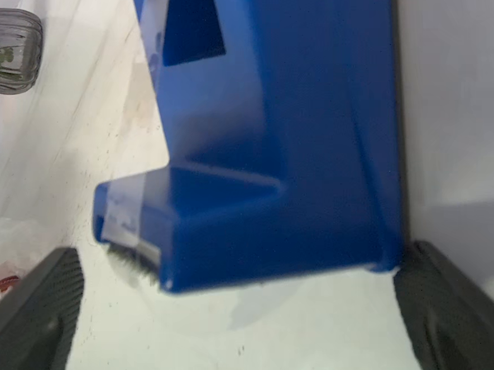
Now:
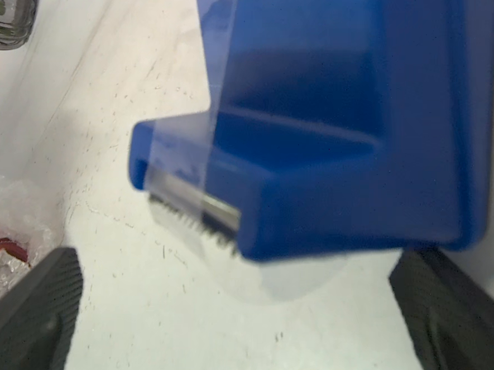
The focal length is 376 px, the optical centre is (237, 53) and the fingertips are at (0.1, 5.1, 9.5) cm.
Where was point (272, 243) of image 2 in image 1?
[183, 277]
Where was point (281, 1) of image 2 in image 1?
[202, 73]
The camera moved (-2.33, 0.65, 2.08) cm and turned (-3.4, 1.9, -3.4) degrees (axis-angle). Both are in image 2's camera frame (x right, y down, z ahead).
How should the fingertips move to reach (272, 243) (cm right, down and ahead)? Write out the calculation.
Same point in image 1: (183, 277)
Lens distortion: small
With the camera's turn undone = (183, 277) rotated by (3.4, -1.9, 3.4) degrees = (160, 245)
Disparity in x = 160 − 272 = -112 px
Pixels from centre = 160 − 237 = -77 px
Depth = (focal length × move right − pixels from centre × move ahead) / disparity = (376 × (-2.33) − (-77) × 2.08) / (-112) = (-876.08 − (-160.16)) / (-112) = -715.92 / (-112) = 6.4 cm
Right of the camera ≈ 0.6 cm
Down from the camera ≈ 3.0 cm
From the fingertips = (right, down, depth) − fingertips = (0.6, 3.0, 6.4) − (0.1, 5.1, 9.5) = (0.5, -2.1, -3.1) cm
Between the fingers? no
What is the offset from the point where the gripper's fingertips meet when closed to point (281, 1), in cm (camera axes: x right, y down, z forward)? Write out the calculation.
Same point in image 1: (202, 73)
Lens distortion: small
With the camera's turn undone = (202, 73) rotated by (3.4, -1.9, 3.4) degrees = (189, 48)
Disparity in x = 189 − 281 = -92 px
Pixels from centre = 189 − 237 = -48 px
Depth = (focal length × move right − pixels from centre × move ahead) / disparity = (376 × (-2.33) − (-48) × 2.08) / (-92) = (-876.08 − (-99.84)) / (-92) = -776.24 / (-92) = 8.4 cm
Right of the camera = (x − centre x) × depth / focal length = (281 − 237) × 8.4 / 376 = 1.0 cm
Down from the camera = (y − centre y) × depth / focal length = (1 − 53) × 8.4 / 376 = -1.2 cm
From the fingertips = (right, down, depth) − fingertips = (1.0, -1.2, 8.4) − (0.1, 5.1, 9.5) = (0.9, -6.3, -1.1) cm
Between the fingers? no
